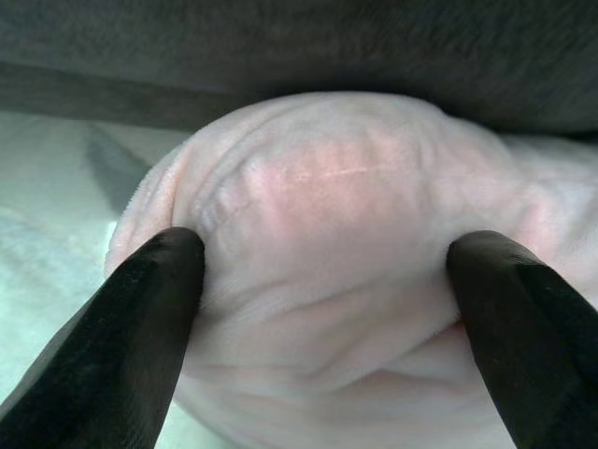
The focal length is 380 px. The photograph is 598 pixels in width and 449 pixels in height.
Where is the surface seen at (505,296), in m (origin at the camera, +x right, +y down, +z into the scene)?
(0.040, 0.015, 0.074)

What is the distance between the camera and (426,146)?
9.5 cm

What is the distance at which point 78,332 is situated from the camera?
60mm

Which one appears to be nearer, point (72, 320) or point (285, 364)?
point (72, 320)

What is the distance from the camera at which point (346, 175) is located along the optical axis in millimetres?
83

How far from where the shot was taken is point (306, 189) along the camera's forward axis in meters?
0.081

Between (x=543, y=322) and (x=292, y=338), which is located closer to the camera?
(x=543, y=322)

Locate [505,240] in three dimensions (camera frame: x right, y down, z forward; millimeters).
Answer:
(48, 5, 88)

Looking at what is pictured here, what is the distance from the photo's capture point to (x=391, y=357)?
0.091 meters

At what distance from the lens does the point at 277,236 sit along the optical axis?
0.271 ft

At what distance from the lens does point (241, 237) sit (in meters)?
0.087

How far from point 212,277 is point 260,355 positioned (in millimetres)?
22

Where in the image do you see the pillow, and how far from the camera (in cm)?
(326, 271), 8.3 cm

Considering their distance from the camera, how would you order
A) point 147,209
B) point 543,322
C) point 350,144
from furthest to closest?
point 147,209, point 350,144, point 543,322

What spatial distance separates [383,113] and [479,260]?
0.141 feet

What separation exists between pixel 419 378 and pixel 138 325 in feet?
0.226

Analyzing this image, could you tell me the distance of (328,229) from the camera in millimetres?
80

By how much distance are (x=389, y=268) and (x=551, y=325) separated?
3.3 centimetres
